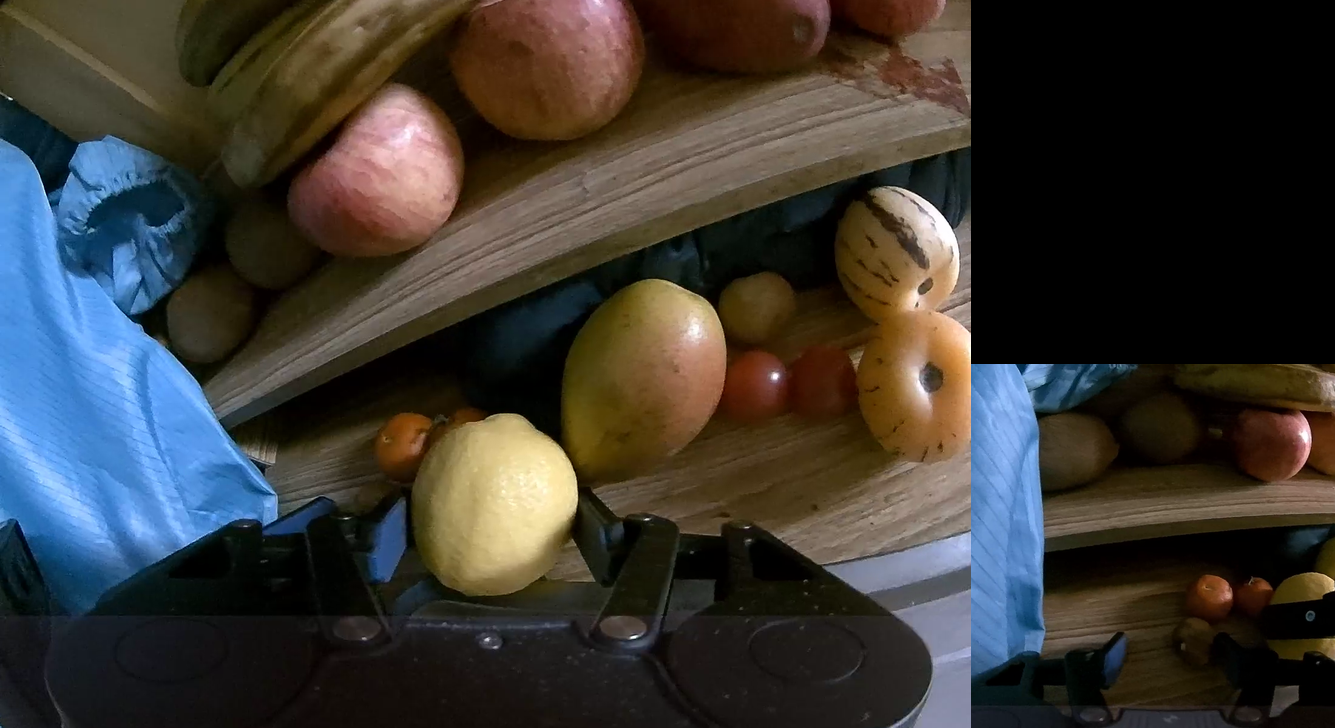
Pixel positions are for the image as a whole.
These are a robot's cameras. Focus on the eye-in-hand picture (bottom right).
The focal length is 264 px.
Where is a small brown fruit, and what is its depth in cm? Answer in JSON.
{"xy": [1192, 640], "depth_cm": 15.3}
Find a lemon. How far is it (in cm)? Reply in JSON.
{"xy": [1300, 590], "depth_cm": 13.7}
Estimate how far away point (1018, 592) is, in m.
0.124
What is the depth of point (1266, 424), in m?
0.130
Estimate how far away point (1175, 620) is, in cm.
17.8
